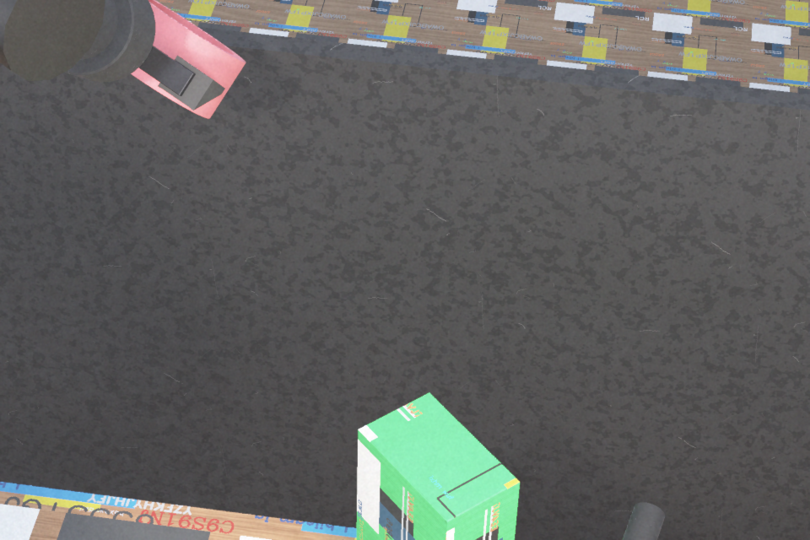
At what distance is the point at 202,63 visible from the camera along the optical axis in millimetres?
1469

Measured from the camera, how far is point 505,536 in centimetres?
142.4

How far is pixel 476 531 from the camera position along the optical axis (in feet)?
4.580

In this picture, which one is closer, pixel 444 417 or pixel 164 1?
pixel 444 417

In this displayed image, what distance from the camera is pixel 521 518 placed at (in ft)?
6.424

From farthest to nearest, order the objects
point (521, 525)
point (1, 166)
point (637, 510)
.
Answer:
1. point (521, 525)
2. point (1, 166)
3. point (637, 510)

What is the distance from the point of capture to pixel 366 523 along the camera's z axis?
1.476 meters

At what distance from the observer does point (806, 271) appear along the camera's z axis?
5.584 ft

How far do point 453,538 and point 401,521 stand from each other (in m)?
0.055

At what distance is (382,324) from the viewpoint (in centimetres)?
181.4

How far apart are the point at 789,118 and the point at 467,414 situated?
0.437 meters

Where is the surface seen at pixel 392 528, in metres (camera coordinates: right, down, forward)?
(-0.008, 0.178, 1.442)

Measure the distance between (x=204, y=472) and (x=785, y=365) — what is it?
56.2 cm

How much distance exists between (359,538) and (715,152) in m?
0.418

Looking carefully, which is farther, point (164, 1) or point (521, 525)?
point (164, 1)

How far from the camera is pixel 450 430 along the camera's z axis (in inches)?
56.08

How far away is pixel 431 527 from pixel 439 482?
0.100 feet

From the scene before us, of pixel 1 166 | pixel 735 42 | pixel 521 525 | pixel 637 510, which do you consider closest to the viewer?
pixel 637 510

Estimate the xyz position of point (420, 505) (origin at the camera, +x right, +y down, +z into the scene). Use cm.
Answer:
(1.0, 15.6, 139.0)

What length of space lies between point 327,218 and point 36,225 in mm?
257

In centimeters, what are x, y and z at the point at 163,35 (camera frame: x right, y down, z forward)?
(-16.9, -16.3, 146.1)

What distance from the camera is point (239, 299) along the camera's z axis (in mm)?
1819

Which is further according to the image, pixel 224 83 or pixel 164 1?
pixel 164 1
